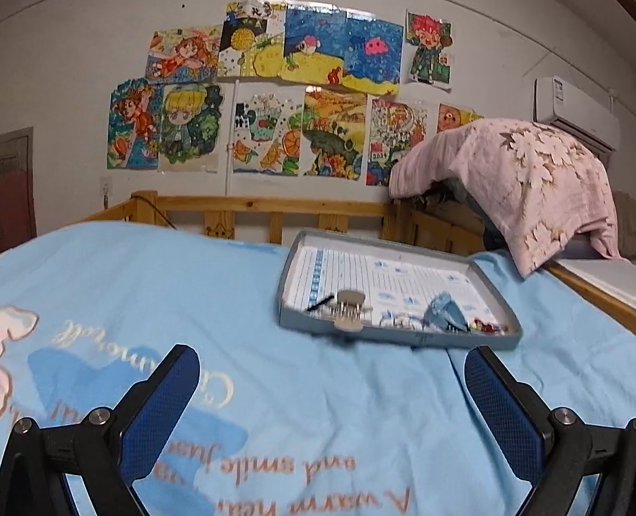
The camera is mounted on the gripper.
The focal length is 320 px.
Prompt: Determine the distance from point (x=463, y=196) to point (x=283, y=149). Answer in cm.
Response: 71.4 centimetres

Prompt: Determine the distance from point (x=359, y=191) to point (x=446, y=135). Answer in cm.
Response: 50.5 centimetres

Prompt: Determine the distance from point (x=573, y=376) to point (x=404, y=492). Answer in cm.
Response: 27.3 centimetres

Prompt: Does the camera see point (x=573, y=376) at a greater distance than point (x=446, y=135)?
Response: No

